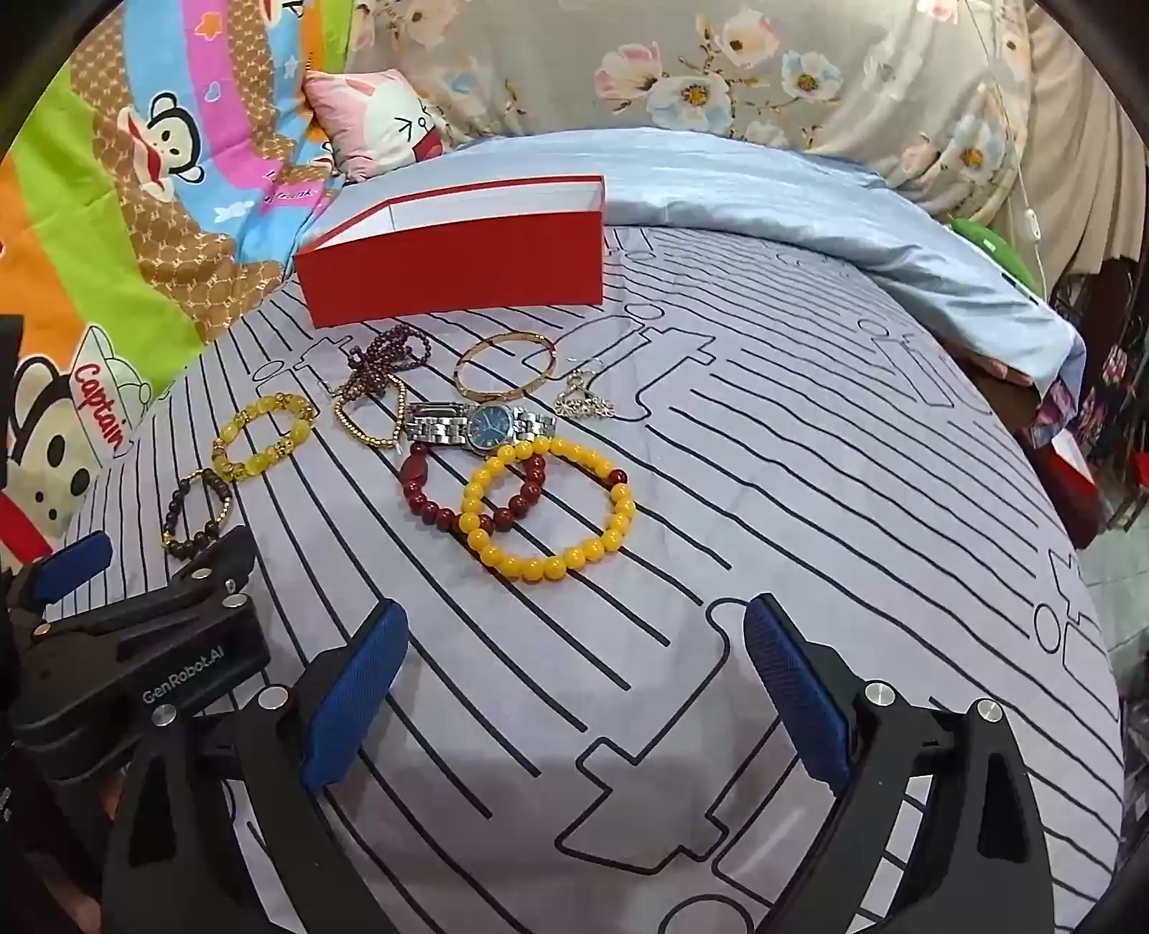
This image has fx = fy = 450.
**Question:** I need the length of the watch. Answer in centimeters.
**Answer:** Around 6.7 centimetres

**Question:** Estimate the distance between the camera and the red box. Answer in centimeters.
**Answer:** Around 24.8 centimetres

